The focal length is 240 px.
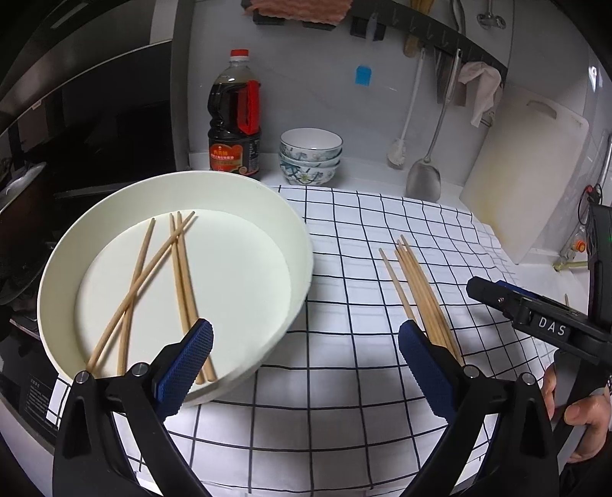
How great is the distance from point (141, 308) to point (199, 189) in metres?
0.178

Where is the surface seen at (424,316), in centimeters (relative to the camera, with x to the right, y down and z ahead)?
(14.4, 7.4, 25.5)

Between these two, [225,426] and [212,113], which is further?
[212,113]

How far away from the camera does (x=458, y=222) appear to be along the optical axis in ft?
1.396

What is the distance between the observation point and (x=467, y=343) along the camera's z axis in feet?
0.761

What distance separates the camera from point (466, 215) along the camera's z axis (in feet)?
1.419

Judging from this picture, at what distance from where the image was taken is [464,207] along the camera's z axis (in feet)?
1.766

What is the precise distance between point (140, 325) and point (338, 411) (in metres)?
0.196

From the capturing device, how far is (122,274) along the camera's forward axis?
0.685 ft

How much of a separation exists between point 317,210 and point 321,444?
32.9cm

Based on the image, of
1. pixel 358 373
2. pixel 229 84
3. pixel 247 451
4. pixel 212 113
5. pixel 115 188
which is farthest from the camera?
pixel 115 188

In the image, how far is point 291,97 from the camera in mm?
398

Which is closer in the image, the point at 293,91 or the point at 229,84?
the point at 229,84

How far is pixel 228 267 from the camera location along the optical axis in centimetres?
24.4

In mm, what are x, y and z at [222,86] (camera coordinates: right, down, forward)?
(-137, -276, 292)

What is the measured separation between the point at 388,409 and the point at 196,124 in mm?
582

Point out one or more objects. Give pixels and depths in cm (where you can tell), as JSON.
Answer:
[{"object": "round white basin", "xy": [295, 245], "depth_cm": 23.5}, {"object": "soy sauce bottle", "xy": [235, 118], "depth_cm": 33.5}, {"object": "metal spatula", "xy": [425, 176], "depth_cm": 43.4}, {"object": "white brush", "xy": [399, 146], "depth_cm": 46.5}, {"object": "white cutting board", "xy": [524, 172]}]

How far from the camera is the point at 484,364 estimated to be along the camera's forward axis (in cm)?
20.9
